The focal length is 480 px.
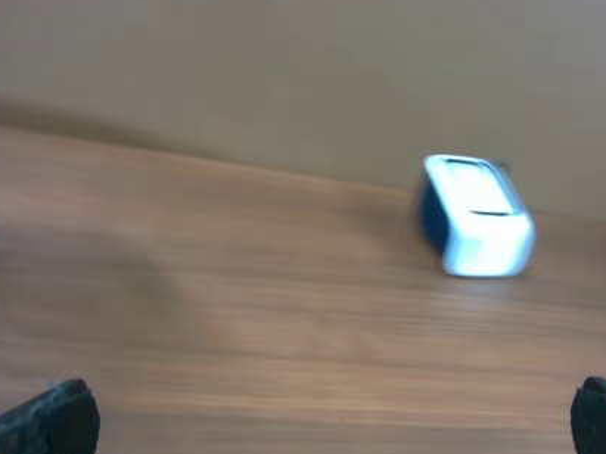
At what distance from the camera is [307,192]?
576 mm

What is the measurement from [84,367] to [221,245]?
17.1cm

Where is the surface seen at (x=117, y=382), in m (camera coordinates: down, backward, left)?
(0.095, -0.298, 0.113)

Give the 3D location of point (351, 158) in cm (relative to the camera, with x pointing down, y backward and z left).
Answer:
(-9.1, -63.5, -6.6)

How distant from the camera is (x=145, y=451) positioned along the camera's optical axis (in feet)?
0.863

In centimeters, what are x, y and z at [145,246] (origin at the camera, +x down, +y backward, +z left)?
(1.7, -42.3, 13.5)

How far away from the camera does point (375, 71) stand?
57.7cm

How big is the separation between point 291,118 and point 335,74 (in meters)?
0.076

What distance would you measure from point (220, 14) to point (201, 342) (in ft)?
1.220

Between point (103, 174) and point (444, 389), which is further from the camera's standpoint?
point (103, 174)

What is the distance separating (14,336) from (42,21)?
376 mm

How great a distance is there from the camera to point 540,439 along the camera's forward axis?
1.046 feet

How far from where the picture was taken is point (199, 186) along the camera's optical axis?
53.6 centimetres

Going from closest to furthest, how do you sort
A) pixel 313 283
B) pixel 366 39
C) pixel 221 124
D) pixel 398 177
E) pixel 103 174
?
pixel 313 283 < pixel 103 174 < pixel 366 39 < pixel 221 124 < pixel 398 177

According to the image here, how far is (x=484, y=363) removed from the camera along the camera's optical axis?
376 millimetres

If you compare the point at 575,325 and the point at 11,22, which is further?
the point at 11,22

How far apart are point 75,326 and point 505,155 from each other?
1.832 feet

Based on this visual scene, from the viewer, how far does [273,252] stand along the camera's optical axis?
453 mm

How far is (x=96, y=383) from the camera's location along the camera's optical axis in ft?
0.966

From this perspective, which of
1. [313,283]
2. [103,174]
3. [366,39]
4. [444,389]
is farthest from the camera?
[366,39]

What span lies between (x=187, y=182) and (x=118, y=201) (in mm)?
86

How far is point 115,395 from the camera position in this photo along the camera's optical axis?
0.290 meters

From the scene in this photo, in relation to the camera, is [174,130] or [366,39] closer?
[366,39]
